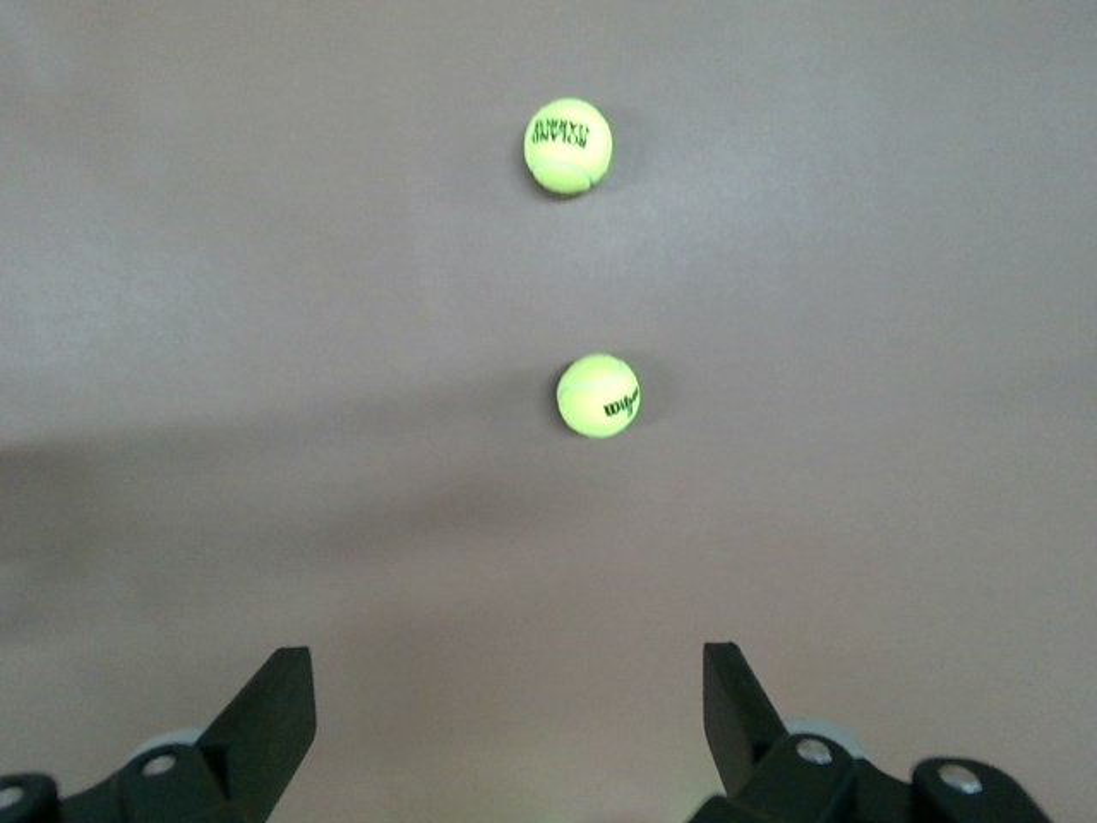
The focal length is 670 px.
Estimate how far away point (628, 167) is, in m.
0.545
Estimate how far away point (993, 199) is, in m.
0.544
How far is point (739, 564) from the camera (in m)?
0.614
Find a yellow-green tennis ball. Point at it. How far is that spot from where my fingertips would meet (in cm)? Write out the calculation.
Where the fingertips would meet: at (509, 655), depth: about 16.4 cm
Yellow-green tennis ball: at (569, 138), depth: about 48.3 cm
Forward = object depth - fingertip depth = 48.3 - 16.4 = 31.9 cm
Right of the fingertips: about 2.3 cm
Down from the fingertips: about -26.1 cm
Distance = sqrt(forward^2 + right^2 + down^2) = sqrt(31.9^2 + 2.3^2 + (-26.1)^2) = 41.3 cm
